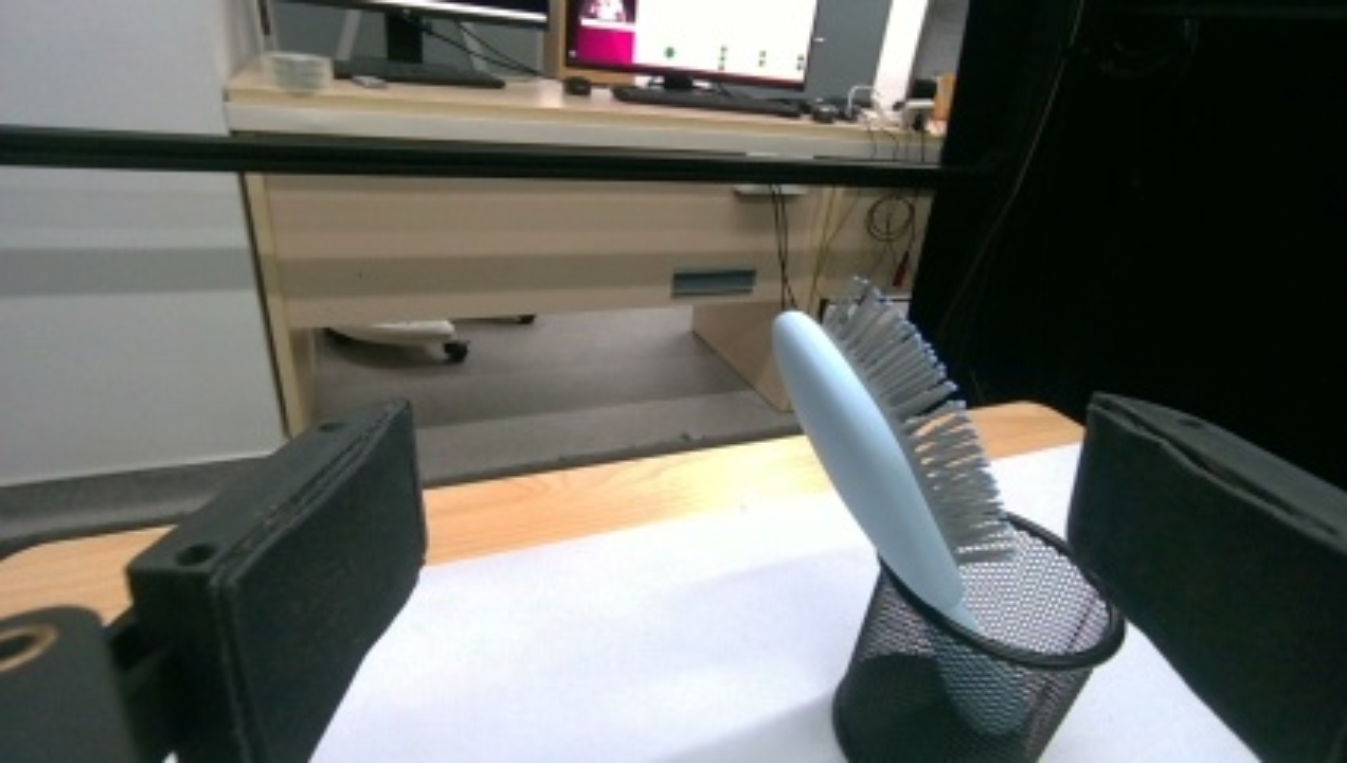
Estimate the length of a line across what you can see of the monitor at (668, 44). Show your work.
Physical size ≈ 60.9 cm
Endpoints: (567, 44), (811, 44)
Apparent size = 811 − 567 = 244 px
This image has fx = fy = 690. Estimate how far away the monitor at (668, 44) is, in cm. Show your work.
Distance = focal length × physical size ÷ apparent size = 690 × 60.9 ÷ 244 = 172.2 cm
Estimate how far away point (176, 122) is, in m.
1.046
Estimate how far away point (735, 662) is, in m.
0.334
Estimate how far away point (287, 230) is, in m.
1.207
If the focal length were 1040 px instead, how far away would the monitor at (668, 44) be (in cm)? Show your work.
Distance = focal length × physical size ÷ apparent size = 1040 × 60.9 ÷ 244 = 259.6 cm
